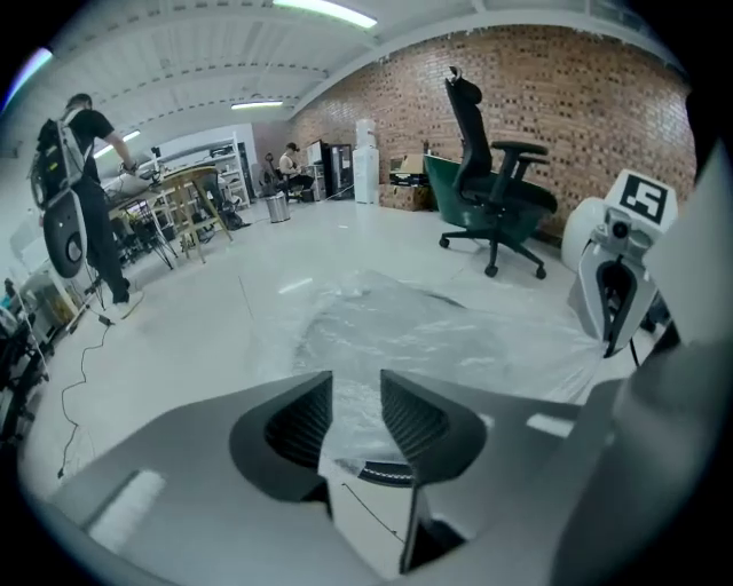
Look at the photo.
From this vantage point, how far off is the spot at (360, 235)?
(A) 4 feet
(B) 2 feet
A
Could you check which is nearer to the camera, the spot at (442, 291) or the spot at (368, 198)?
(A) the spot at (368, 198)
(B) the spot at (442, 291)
B
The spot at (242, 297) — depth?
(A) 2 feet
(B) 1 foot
A
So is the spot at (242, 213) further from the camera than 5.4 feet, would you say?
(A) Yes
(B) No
A
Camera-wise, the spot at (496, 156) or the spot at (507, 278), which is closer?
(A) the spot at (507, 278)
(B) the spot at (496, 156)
A
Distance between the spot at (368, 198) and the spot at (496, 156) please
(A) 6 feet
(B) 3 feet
A
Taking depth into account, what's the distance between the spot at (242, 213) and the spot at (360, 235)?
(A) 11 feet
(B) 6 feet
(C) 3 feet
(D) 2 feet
A
